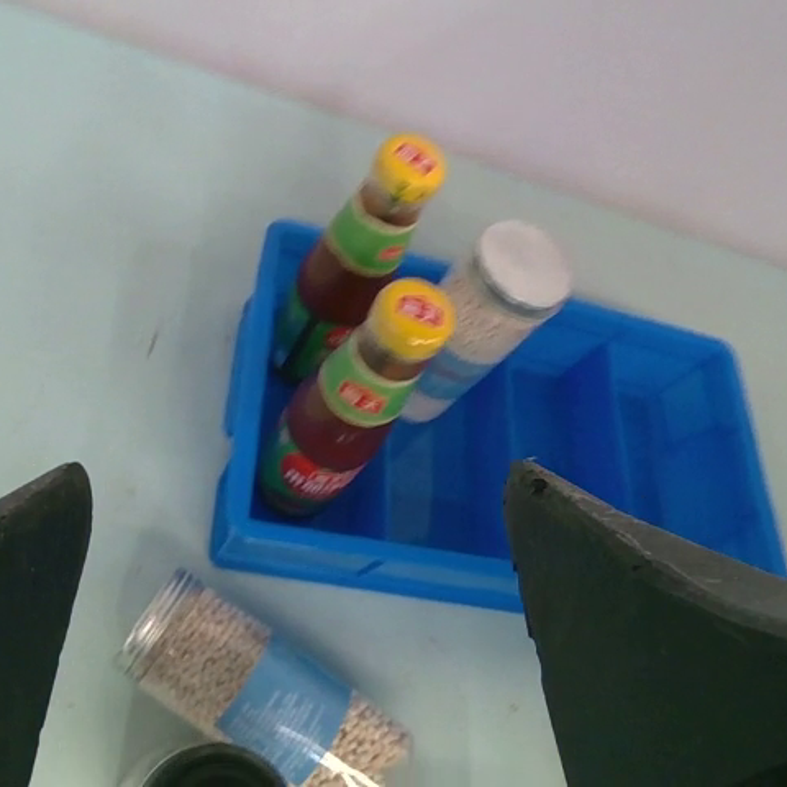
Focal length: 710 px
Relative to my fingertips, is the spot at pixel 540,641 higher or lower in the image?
In the image, the spot at pixel 540,641 appears lower than the fingertips.
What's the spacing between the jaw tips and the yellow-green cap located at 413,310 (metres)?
I estimate 0.149 m.
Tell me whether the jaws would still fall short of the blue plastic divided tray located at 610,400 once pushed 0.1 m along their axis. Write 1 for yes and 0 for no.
1
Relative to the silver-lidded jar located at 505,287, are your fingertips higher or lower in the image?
The fingertips are lower in the image.
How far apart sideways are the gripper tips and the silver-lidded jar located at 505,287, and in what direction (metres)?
Best guess: 0.106 m to the right.
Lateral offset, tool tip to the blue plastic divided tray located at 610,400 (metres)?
That's 0.212 m to the right.
